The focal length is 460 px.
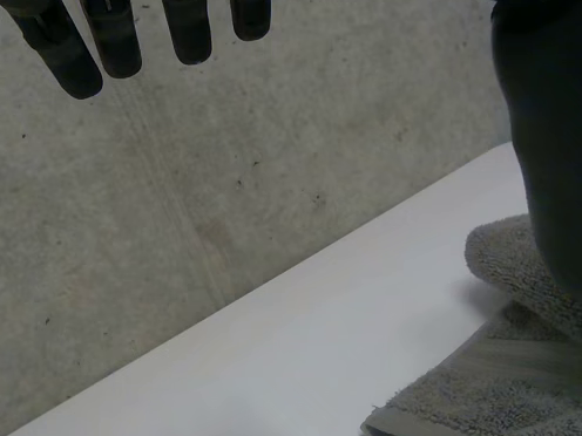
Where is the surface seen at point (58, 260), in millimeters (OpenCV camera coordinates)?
(-291, 54, 558)

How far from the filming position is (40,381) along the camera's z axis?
1.791ft

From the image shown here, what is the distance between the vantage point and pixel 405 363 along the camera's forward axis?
350 mm

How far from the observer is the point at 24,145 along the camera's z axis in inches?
21.25

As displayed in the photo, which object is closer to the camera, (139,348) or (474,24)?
(139,348)

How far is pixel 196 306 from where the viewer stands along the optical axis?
2.107 feet

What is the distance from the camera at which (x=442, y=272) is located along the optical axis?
0.473 m

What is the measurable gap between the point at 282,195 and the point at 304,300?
20.9 cm

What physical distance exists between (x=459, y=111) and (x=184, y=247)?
586 millimetres

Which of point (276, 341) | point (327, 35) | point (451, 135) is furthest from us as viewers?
point (451, 135)

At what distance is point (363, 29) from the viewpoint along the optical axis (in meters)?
0.786

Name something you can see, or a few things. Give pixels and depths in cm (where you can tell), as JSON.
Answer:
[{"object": "grey concrete wall", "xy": [121, 220], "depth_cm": 59.5}, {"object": "folded grey terry towel", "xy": [521, 396]}]

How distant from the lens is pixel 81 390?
0.567m

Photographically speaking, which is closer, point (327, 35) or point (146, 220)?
point (146, 220)

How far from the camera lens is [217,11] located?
2.166 feet

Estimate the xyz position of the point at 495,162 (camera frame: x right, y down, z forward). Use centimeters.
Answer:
(35.1, -9.6, 80.9)

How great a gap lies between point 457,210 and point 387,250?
0.120 metres

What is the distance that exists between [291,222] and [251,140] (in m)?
0.140
